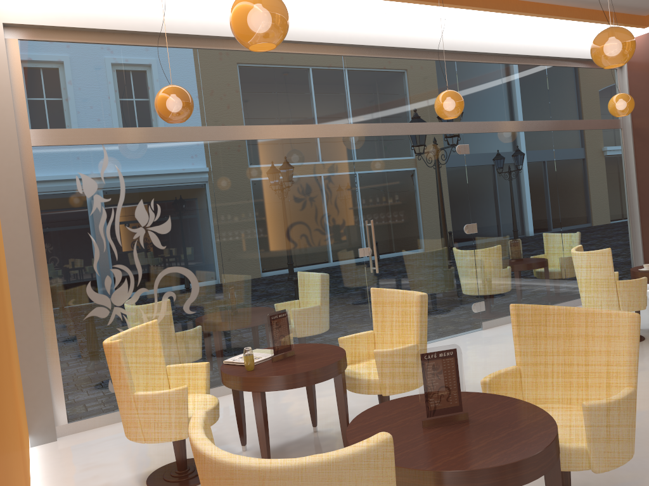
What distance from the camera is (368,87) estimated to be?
638 cm

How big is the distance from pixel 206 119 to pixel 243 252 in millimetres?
1352

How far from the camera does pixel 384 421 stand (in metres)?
2.52

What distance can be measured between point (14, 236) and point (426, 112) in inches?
181

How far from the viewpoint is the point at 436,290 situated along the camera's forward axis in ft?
22.3

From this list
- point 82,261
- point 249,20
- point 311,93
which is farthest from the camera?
point 311,93

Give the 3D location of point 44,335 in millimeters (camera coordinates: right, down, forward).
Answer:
(-2379, 789, 4778)

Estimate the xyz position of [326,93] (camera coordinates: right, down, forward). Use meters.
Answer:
(0.02, -1.63, 6.12)

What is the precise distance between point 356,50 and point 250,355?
4007 mm

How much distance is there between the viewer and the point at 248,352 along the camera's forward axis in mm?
3658

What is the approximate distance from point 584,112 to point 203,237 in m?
5.91

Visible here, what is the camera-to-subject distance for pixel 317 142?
6.06 metres

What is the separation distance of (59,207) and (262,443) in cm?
280

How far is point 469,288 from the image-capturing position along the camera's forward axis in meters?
7.05

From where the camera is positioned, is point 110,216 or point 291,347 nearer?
point 291,347

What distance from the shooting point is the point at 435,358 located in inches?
94.3

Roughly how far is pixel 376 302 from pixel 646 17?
654 cm

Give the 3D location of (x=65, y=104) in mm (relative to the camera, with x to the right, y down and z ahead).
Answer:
(-2253, -1211, 4892)

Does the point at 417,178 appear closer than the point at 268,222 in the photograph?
No

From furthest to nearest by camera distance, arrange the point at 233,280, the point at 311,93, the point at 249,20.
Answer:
the point at 311,93, the point at 233,280, the point at 249,20

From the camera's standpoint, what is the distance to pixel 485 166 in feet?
23.6

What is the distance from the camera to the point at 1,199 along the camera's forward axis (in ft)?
15.0
